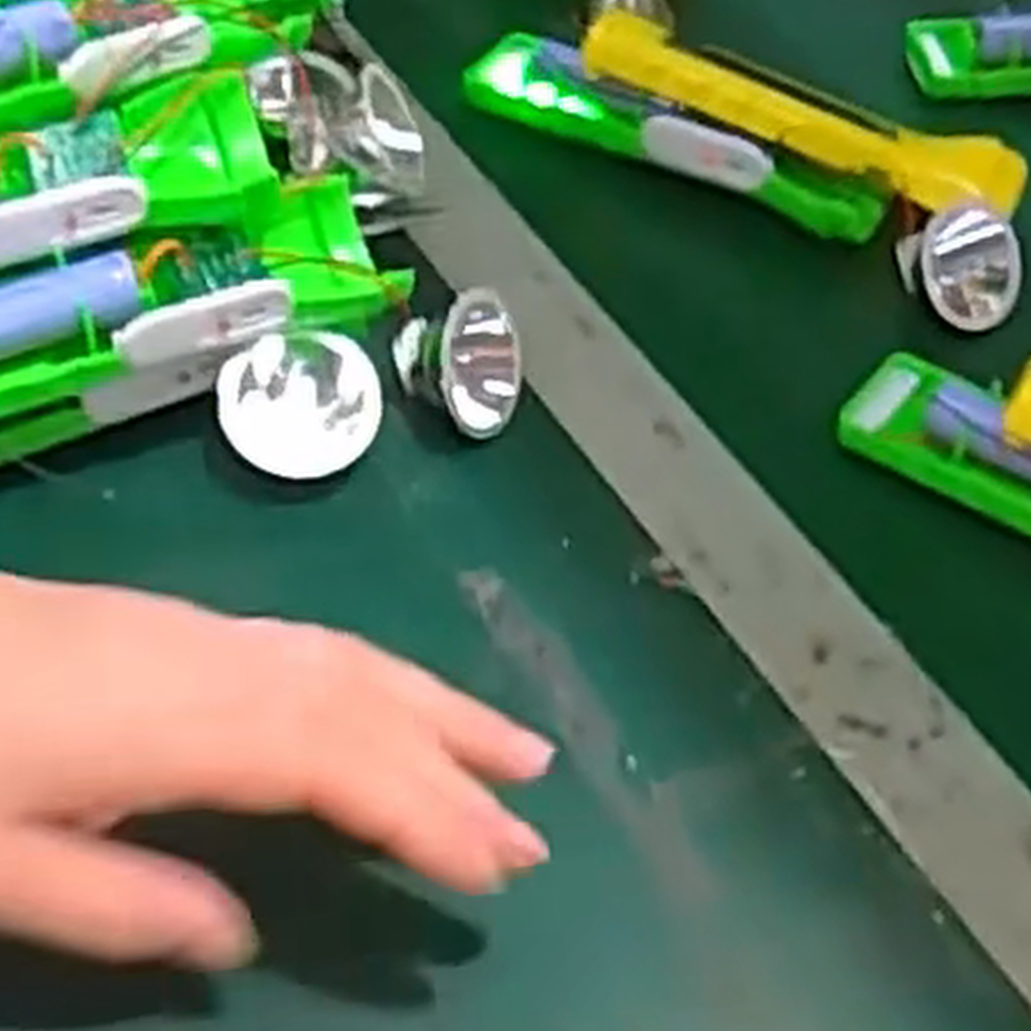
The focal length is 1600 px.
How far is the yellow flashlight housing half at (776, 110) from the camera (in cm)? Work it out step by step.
Opposite edges: (581, 45), (1024, 197)
True size ≈ 17.0 cm
Apparent size = sqrt((1024 - 581)^2 + (197 - 45)^2) = 468 px
Distance from the camera = focal length * true size / apparent size = 1600 * 17.0 / 468 = 58.1 cm
